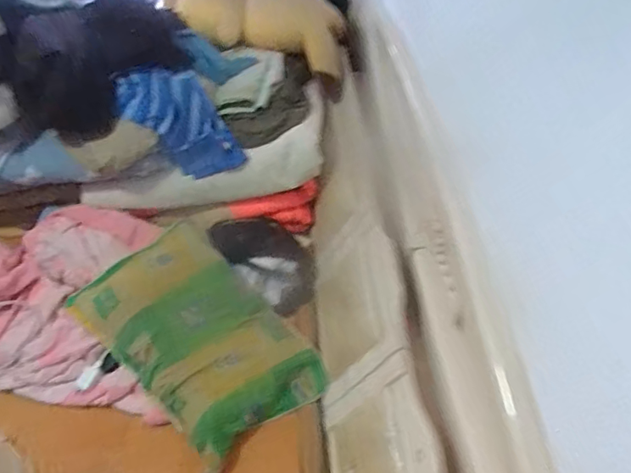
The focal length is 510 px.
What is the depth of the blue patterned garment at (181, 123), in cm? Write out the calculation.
Edges: (142, 71), (207, 177)
Physical size ≈ 33.9 cm
Size in the image = √((207 - 142)² + (177 - 71)²) = 124 px
Depth = focal length × physical size / size in the image = 510 × 33.9 / 124 = 139.4 cm
